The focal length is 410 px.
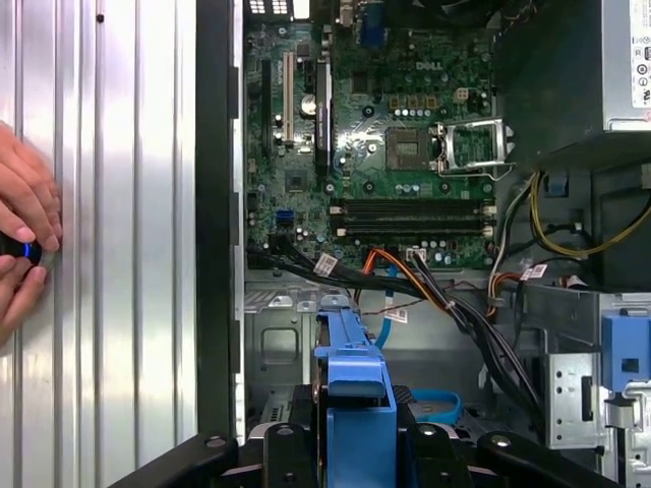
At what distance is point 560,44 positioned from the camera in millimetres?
304

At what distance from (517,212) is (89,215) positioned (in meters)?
0.435

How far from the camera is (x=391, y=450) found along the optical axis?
0.119 metres

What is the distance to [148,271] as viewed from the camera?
40.8cm

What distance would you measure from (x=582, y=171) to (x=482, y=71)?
139 mm

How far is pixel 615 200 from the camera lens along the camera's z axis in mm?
381

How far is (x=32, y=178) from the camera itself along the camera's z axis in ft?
1.251

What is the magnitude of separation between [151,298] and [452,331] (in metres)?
0.310

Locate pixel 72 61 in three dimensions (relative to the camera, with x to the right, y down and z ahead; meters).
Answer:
(-0.257, -0.192, 0.409)

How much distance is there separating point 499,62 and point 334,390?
0.401 metres

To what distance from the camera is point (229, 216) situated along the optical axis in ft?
0.782

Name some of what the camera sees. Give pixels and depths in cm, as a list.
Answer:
- main board (387, 153): 39.7 cm

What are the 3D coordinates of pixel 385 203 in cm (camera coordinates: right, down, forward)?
(6.0, -4.3, 39.2)

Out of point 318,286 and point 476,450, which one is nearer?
point 476,450

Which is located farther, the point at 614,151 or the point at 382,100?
the point at 382,100

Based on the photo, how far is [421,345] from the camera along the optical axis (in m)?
0.416

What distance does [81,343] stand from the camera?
405mm

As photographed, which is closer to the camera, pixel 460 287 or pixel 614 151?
pixel 614 151
